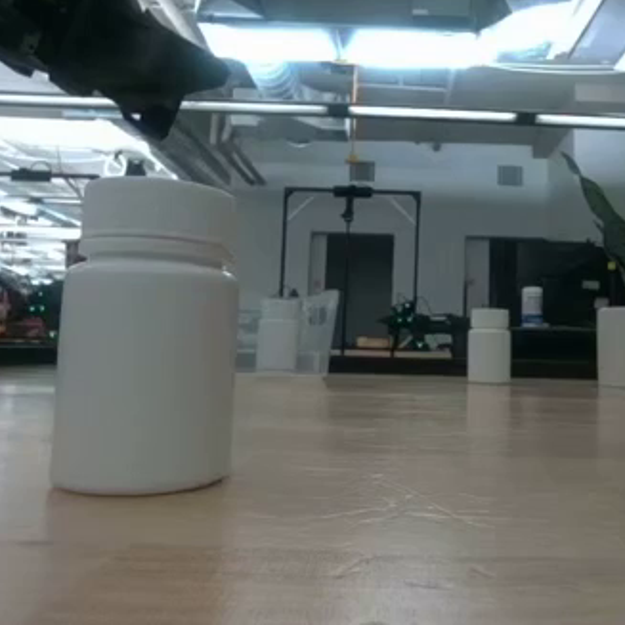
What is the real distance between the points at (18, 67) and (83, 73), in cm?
7.8
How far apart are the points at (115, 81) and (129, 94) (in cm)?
1.7
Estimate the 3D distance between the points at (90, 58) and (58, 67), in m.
0.039
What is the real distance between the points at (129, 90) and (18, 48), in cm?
6.2
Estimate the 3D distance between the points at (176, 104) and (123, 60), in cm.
10.9
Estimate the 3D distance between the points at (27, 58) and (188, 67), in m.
0.092
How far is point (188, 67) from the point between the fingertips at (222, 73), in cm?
1.8
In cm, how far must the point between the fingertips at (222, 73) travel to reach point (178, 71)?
2.3
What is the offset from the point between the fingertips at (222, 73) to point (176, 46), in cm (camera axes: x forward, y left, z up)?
-0.8, 2.3, 1.2
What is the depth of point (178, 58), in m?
0.344
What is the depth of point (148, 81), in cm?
34.8
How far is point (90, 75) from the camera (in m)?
0.341
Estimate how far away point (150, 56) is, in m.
0.342
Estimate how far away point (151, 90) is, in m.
0.361
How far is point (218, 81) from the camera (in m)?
0.353
